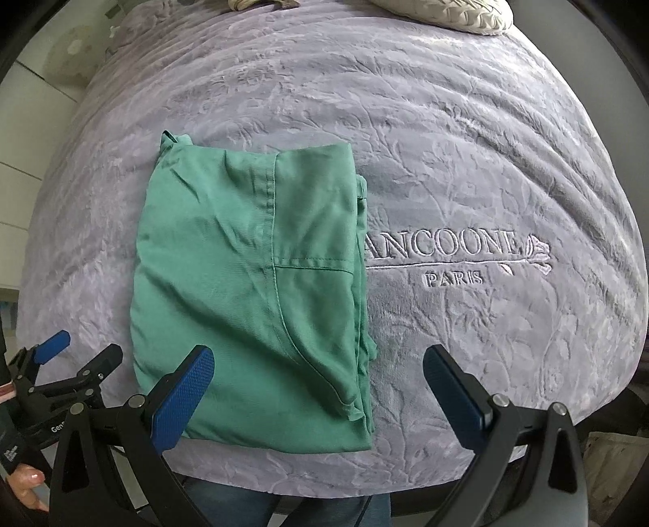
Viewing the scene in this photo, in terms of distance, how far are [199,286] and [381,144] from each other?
23.6 cm

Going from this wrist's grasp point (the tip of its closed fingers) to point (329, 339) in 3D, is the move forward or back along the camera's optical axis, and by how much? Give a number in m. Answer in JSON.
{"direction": "forward", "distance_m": 0.052}

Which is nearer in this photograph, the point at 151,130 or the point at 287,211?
the point at 287,211

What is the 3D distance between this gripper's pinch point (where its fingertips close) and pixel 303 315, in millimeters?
61

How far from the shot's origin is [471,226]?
0.217 meters

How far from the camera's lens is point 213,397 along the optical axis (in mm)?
187

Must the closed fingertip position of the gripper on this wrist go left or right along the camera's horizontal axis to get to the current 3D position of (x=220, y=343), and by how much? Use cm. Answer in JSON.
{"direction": "left", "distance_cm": 8.5}

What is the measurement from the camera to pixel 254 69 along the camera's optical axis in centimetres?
29.6

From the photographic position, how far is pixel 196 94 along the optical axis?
30.8 centimetres

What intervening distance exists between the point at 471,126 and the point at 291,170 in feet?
0.792

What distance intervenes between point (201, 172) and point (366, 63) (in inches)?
11.35

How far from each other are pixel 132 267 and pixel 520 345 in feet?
1.523

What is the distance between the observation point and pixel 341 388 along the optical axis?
170 millimetres

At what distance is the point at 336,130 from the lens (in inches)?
9.93

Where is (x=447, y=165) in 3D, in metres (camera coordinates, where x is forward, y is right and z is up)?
(0.228, 0.139, 0.121)

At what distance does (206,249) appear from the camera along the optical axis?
213mm

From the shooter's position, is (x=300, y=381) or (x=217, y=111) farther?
(x=217, y=111)

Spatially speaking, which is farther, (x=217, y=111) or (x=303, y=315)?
(x=217, y=111)

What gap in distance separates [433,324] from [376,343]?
5.4cm

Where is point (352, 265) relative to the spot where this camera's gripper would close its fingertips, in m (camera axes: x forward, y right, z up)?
(0.060, 0.024, 0.044)

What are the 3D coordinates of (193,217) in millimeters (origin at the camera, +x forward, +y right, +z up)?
(222, -125, 58)

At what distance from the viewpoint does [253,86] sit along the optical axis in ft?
0.967

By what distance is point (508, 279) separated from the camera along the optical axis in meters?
0.201

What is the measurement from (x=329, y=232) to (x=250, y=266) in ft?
0.235

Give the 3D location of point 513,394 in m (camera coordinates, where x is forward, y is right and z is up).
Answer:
(0.175, 0.196, -0.120)
